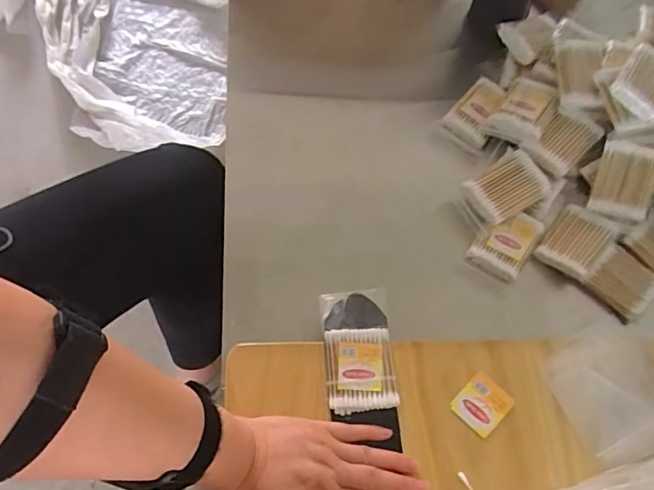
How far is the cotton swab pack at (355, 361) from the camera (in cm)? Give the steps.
Endpoints: (347, 293), (365, 411)
Real size ≈ 11.2 cm
Apparent size = sqrt((365 - 347)^2 + (411 - 293)^2) = 119 px
Focal length ≈ 500 px
Depth = focal length * real size / apparent size = 500 * 11.2 / 119 = 47.1 cm
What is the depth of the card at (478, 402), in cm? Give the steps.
Endpoints: (462, 388), (501, 422)
Real size ≈ 4.7 cm
Apparent size = sqrt((501 - 462)^2 + (422 - 388)^2) = 52 px
Depth = focal length * real size / apparent size = 500 * 4.7 / 52 = 45.2 cm
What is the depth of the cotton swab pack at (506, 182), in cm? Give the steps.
Endpoints: (475, 214), (540, 168)
Real size ≈ 8.6 cm
Apparent size = sqrt((540 - 475)^2 + (214 - 168)^2) = 80 px
Depth = focal length * real size / apparent size = 500 * 8.6 / 80 = 53.8 cm
